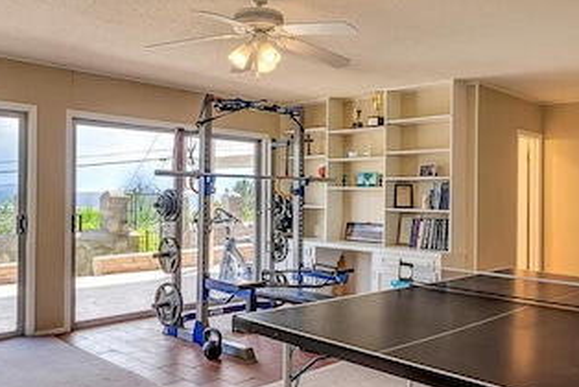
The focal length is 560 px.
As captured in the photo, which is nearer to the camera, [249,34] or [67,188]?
[249,34]

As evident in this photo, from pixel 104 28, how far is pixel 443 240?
3.59 meters

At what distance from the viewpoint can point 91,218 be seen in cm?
553

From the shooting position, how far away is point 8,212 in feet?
16.5

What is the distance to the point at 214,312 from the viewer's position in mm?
5031

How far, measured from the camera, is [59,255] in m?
5.25

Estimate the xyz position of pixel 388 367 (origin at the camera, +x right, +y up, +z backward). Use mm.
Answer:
(331, -584, -1876)

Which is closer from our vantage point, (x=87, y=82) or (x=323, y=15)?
(x=323, y=15)

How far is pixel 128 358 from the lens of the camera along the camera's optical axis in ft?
14.5

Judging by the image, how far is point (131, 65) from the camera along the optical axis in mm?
5111

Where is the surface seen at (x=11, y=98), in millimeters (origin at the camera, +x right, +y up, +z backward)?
(-2405, 822, -4959)

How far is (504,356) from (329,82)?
424cm

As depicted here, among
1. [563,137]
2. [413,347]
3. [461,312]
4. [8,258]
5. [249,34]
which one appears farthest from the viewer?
[563,137]

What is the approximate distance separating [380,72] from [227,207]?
97.7 inches

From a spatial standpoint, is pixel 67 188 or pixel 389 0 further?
pixel 67 188

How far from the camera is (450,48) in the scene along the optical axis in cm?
433

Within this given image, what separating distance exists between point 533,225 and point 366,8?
437 centimetres

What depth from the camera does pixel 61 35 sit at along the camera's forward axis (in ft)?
13.7

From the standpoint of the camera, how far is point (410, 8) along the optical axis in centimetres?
341

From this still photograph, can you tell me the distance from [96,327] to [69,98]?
2.18 m

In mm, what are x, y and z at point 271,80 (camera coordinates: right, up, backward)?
(-174, 1144, -5715)

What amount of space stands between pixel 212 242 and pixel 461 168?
9.61 feet

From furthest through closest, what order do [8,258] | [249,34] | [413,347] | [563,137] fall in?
[563,137] > [8,258] > [249,34] > [413,347]
